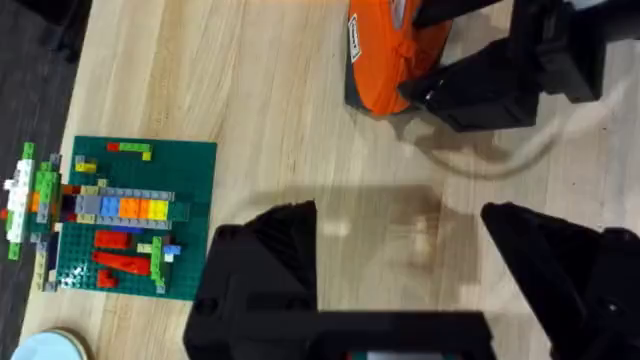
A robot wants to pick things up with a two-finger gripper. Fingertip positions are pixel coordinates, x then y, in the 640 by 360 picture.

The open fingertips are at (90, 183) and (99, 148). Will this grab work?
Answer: Yes

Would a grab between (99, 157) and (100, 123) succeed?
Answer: No

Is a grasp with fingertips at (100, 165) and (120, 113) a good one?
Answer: No

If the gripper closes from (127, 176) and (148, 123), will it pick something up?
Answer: Yes

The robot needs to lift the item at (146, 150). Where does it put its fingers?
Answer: [[130, 163], [136, 135]]

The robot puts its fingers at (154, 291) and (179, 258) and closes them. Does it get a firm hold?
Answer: No

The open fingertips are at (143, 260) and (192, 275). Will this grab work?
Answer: Yes

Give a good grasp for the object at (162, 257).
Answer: [[145, 265], [205, 243]]

